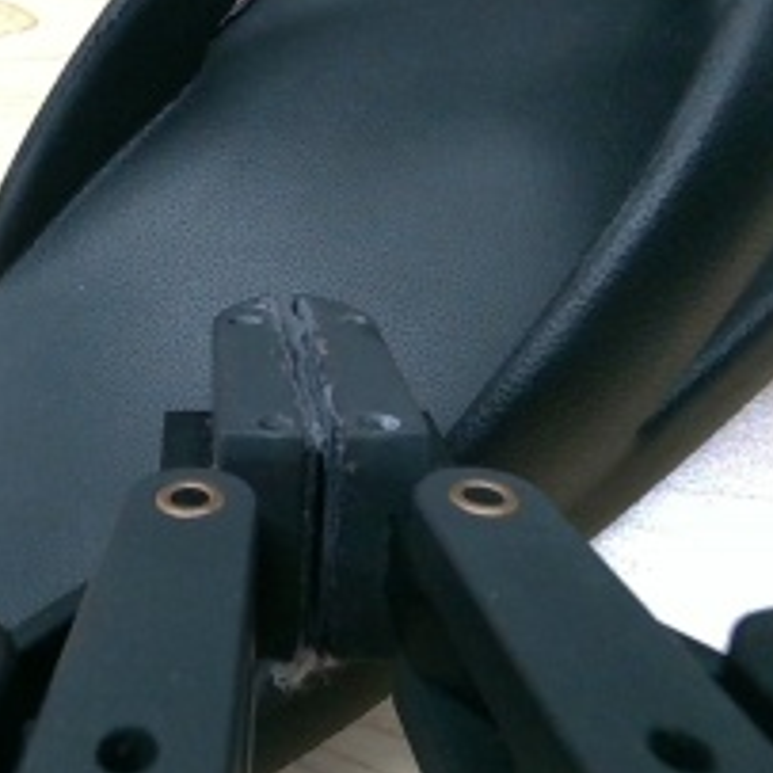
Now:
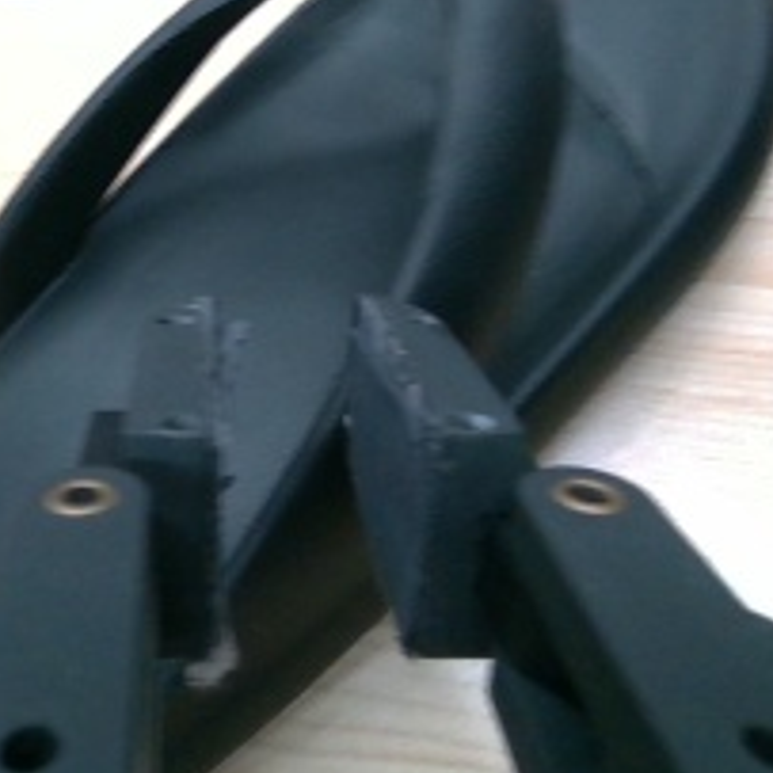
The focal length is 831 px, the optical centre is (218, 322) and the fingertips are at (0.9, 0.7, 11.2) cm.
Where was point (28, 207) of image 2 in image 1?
[132, 17]
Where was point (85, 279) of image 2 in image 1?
[204, 107]
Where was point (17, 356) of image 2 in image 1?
[115, 197]
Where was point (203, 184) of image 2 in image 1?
[356, 0]
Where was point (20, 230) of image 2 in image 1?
[119, 49]
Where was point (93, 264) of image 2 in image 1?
[214, 89]
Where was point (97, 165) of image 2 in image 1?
out of view
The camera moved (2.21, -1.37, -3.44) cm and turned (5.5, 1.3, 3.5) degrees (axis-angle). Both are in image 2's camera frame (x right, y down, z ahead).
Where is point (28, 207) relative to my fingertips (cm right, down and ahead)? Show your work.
In image 1: (132, 17)
Lens distortion: small
Corrected for the turn = (132, 17) rotated by (-5.5, -1.3, -3.5) degrees = (100, 110)
Parallax in y = 110 - 207 = -97 px
Pixels from centre = 110 - 322 = -212 px
Depth = (focal length · move down - pixels from centre · move ahead) / parallax = (831 · (-1.37) - (-212) · (-3.44)) / (-97) = (-1138.47 - 729.28) / (-97) = -1867.75 / (-97) = 19.3 cm
Right of the camera = (x - centre x) · depth / focal length = (28 - 218) · 19.3 / 831 = -4.4 cm
Down from the camera = (y - centre y) · depth / focal length = (207 - 322) · 19.3 / 831 = -2.7 cm
From the fingertips = (right, down, depth) - fingertips = (-4.4, -2.7, 19.3) - (0.9, 0.7, 11.2) = (-5.3, -3.4, 8.1) cm
Between the fingers? no
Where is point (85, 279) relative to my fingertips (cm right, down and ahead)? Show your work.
In image 1: (204, 107)
Lens distortion: small
Corrected for the turn = (204, 107) rotated by (-5.5, -1.3, -3.5) degrees = (175, 192)
Parallax in x = 175 - 85 = 90 px
Pixels from centre = 175 - 218 = -43 px
Depth = (focal length · move right - pixels from centre · move ahead) / parallax = (831 · 2.21 - (-43) · (-3.44)) / 90 = (1836.51 - 147.92) / 90 = 1688.59 / 90 = 18.8 cm
Right of the camera = (x - centre x) · depth / focal length = (85 - 218) · 18.8 / 831 = -3.0 cm
Down from the camera = (y - centre y) · depth / focal length = (279 - 322) · 18.8 / 831 = -1.0 cm
From the fingertips = (right, down, depth) - fingertips = (-3.0, -1.0, 18.8) - (0.9, 0.7, 11.2) = (-3.9, -1.7, 7.6) cm
Between the fingers? no
